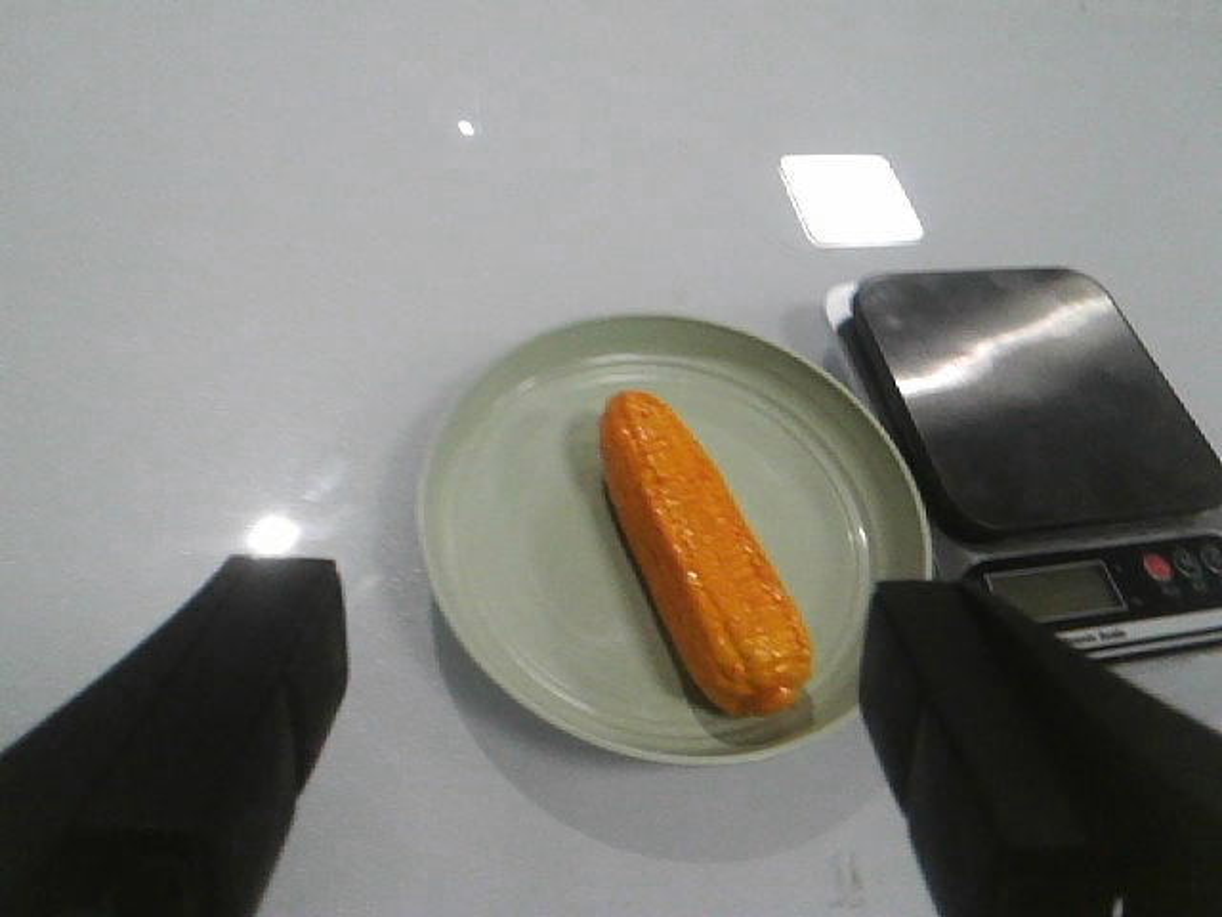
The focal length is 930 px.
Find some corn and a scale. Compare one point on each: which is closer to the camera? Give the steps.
Corn: pixel (732, 619), depth: about 31.0 cm
Scale: pixel (1066, 476), depth: about 38.3 cm
Depths: 31.0 < 38.3
Closer to the camera: corn
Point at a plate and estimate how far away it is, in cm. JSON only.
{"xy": [537, 587], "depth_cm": 34.7}
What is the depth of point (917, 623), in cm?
9.7
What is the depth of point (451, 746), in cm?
31.6
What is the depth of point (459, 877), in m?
0.294
